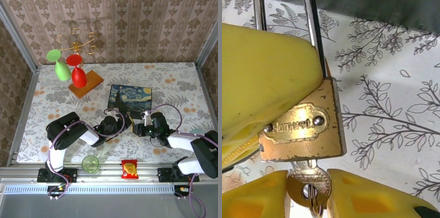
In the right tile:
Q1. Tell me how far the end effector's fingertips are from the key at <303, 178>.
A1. Approximately 12mm.

